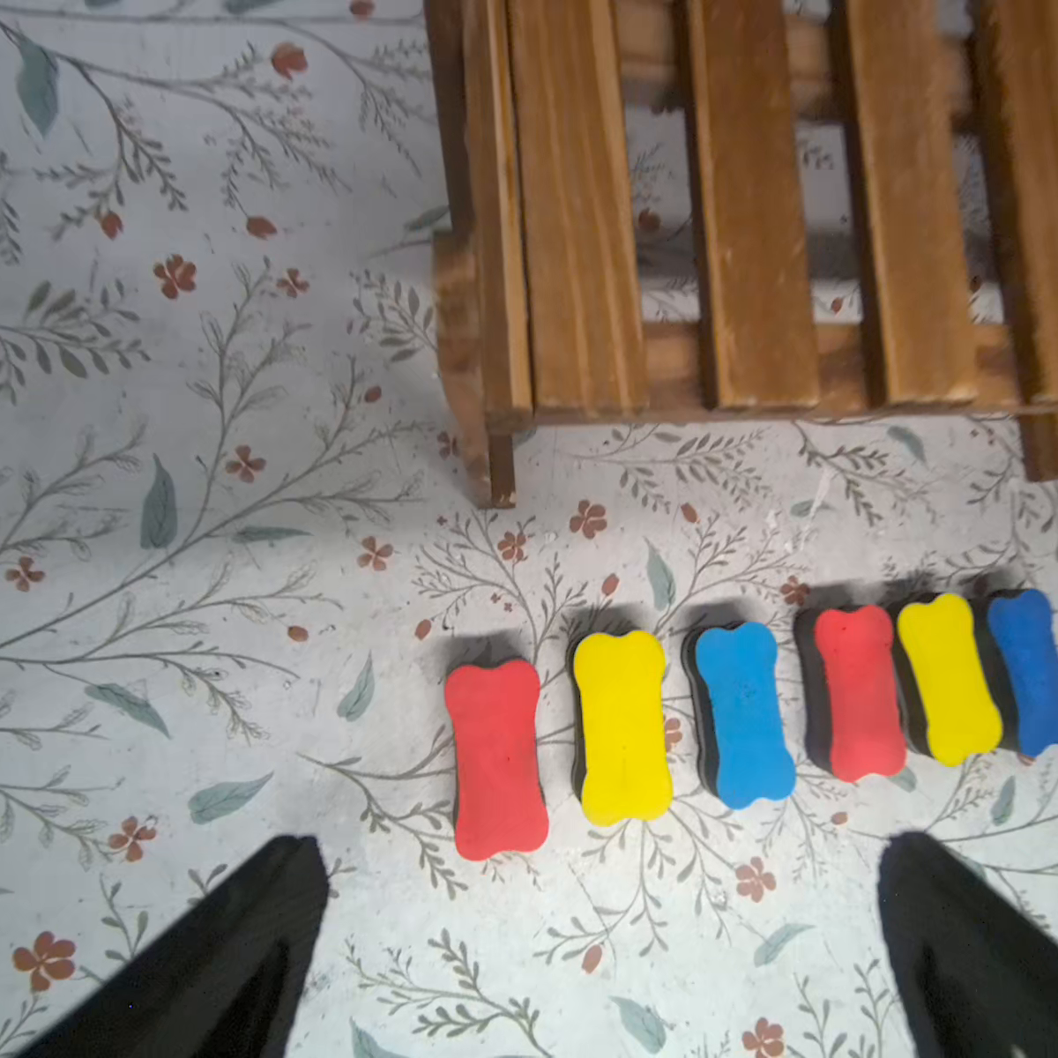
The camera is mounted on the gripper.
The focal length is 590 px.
Prompt: I'm about to grab the red eraser near [489, 696]. How wide is it? [centimeters] No need to be exact.
Response: 3

Prompt: need width of the yellow eraser near [624, 784]
[centimeters] No need to be exact.
Response: 3

Prompt: Estimate how far from the lens the red eraser near [489, 696] is. [centimeters] No need to be exact.
Response: 23

Prompt: Camera-to-yellow eraser near [624, 784] range? [centimeters] No need to be exact.
Response: 24

